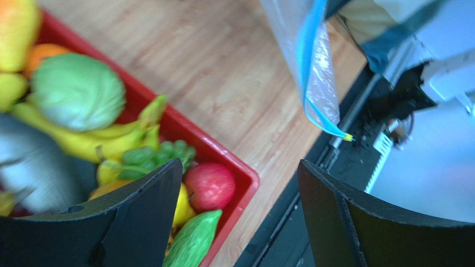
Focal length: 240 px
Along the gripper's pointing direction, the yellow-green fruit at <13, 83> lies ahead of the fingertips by 14.7 cm.
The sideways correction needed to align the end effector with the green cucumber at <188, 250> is 6.6 cm to the left.
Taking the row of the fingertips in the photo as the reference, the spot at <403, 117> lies above it.
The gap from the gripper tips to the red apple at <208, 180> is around 21.7 cm.
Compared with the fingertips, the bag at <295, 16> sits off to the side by 6.3 cm to the right.
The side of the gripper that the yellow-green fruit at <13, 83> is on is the left.
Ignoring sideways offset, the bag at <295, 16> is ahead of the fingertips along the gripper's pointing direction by 20.6 cm.
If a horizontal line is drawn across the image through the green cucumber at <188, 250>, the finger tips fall above it.
